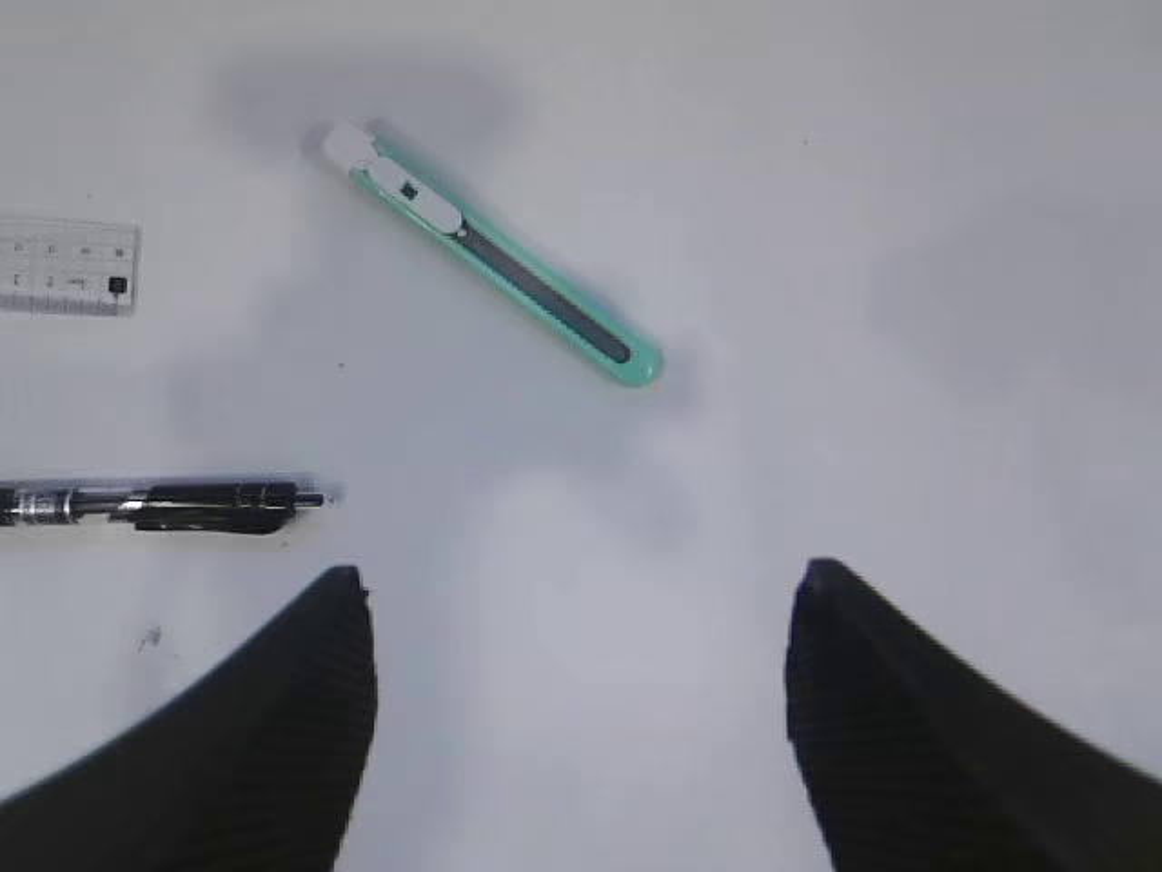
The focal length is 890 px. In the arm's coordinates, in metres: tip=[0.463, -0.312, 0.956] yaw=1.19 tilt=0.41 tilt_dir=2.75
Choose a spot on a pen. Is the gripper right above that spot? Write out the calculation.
Pen: pixel (224, 507)
Where the gripper would land: (563, 469)
Offset right in the image ≈ -0.104 m
Offset up in the image ≈ -0.009 m
Image right, in the arm's axes = (cos(yaw), sin(yaw)) = (cos(1.19), sin(1.19)) = (0.372, 0.928)
Image up, in the arm's axes = (-sin(yaw), cos(yaw)) = (-0.928, 0.372)
Move = offset right * image right + offset up * image up = -0.104 * (0.372, 0.928) + (-0.009) * (-0.928, 0.372) = (-0.030, -0.100) m
New position = tip + move = (0.463, -0.312) + (-0.030, -0.100) = (0.433, -0.412) m
Length of the move = sqrt((-0.030)^2 + (-0.100)^2) = 0.104 m
Lined up (within 0.02 m)? 0.104 >= 0.02, so no
